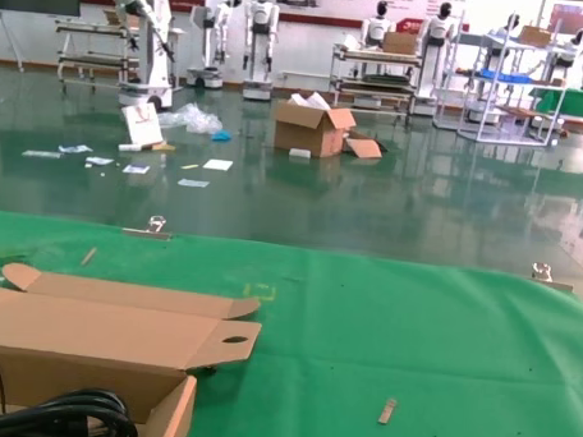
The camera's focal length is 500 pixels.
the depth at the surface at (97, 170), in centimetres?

Looking through the camera, the surface at (97, 170) is about 346.0 centimetres away.

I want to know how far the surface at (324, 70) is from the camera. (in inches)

The estimated depth of the surface at (324, 70) from the camera is 226.8 inches.

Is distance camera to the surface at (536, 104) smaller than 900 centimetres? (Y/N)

Y.

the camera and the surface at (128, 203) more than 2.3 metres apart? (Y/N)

Y.

